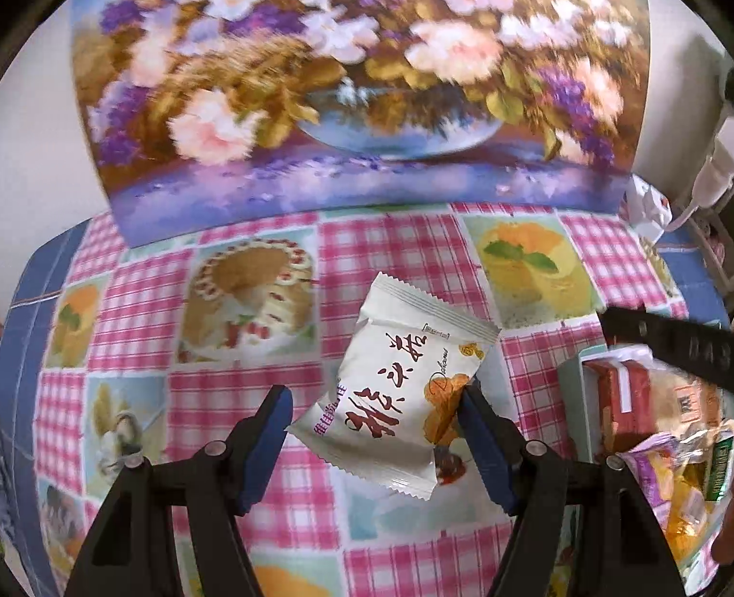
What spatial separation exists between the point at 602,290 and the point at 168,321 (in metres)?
0.39

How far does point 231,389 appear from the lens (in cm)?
18.1

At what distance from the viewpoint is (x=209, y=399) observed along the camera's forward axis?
6.98 inches

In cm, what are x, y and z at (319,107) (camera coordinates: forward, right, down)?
(19.6, -3.8, -15.2)

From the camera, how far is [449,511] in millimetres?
138

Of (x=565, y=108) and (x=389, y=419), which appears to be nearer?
(x=389, y=419)

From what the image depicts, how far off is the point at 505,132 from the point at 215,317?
11.49 inches

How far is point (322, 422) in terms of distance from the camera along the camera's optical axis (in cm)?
10.7

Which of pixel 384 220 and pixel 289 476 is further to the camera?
pixel 384 220

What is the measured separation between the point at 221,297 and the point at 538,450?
232 millimetres

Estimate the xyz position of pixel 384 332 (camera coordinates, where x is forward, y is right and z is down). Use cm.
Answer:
(12.6, 0.7, 1.5)

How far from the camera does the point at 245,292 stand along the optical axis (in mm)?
220

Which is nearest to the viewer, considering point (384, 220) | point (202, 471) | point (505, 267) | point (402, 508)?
point (202, 471)

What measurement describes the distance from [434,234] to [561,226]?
0.15 meters

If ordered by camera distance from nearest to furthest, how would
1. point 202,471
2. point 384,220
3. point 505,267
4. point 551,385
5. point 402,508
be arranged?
1. point 202,471
2. point 402,508
3. point 551,385
4. point 505,267
5. point 384,220

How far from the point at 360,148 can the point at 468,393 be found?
20.6 cm

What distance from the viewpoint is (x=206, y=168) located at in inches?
8.58

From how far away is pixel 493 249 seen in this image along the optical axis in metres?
0.24

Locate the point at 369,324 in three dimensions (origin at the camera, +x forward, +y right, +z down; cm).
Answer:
(13.0, 0.1, 1.2)

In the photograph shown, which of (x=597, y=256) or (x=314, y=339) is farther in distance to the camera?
(x=597, y=256)

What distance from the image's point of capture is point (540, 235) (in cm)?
24.6

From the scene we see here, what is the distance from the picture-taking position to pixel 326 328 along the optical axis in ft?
0.67

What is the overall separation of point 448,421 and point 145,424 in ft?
0.71
